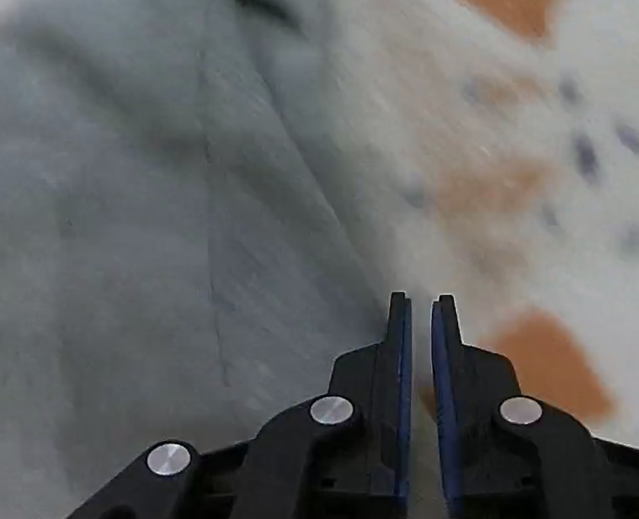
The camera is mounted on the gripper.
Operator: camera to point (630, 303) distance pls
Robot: Approximately 13.4 centimeters.
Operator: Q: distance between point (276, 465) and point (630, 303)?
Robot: Best guess: 11.4 centimeters.
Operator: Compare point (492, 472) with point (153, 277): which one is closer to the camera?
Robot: It's point (492, 472).
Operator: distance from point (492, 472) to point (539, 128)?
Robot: Estimated: 10.5 centimeters.
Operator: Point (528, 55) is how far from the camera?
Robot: Around 14.1 centimeters.
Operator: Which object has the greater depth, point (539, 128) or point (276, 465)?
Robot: Point (539, 128) lies farther out.
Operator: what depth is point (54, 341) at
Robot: Looks like 15.6 centimeters.
